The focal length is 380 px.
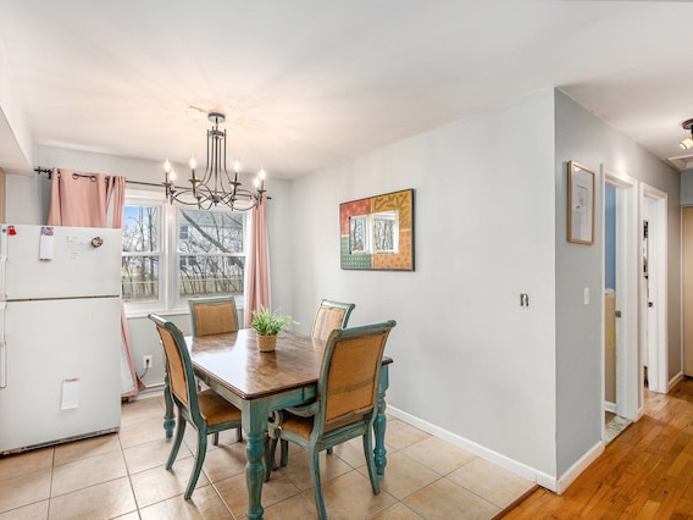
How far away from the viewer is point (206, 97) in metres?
2.45

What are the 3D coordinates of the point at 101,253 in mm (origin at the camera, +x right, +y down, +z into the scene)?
(-1956, -53, 3058)

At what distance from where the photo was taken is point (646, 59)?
199 centimetres

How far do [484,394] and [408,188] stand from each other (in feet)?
5.70

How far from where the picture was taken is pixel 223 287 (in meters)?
4.63

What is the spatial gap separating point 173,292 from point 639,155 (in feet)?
15.5

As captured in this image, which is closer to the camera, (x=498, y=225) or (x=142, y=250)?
(x=498, y=225)

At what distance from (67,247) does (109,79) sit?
1.41 meters

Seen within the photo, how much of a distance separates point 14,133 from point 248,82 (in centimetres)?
146

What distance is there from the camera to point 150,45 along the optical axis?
6.13 ft

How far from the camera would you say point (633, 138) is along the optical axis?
322 centimetres

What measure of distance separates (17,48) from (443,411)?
3432 millimetres

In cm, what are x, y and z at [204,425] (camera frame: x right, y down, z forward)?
(-82, 95, 219)

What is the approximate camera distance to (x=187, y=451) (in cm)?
278

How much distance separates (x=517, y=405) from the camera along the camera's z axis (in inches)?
98.6

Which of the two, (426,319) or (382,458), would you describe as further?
(426,319)

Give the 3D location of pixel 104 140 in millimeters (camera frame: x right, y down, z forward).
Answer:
(-2122, -1041, 3351)

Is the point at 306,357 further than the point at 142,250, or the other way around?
the point at 142,250

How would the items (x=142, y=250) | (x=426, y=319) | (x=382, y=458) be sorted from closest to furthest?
(x=382, y=458) < (x=426, y=319) < (x=142, y=250)

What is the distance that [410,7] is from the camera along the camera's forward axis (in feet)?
5.27

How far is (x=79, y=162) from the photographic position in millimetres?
3635

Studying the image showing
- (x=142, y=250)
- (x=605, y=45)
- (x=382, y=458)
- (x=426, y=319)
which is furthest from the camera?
(x=142, y=250)

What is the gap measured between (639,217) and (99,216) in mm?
4826
